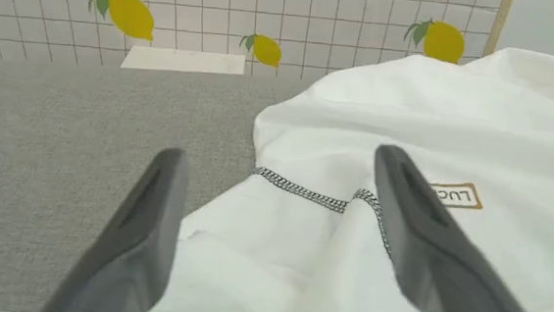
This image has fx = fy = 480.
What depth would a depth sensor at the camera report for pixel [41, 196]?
Roughly 10.2in from the viewpoint.
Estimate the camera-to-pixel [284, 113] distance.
Close to 12.8in.
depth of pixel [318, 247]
The depth is 9.7in.
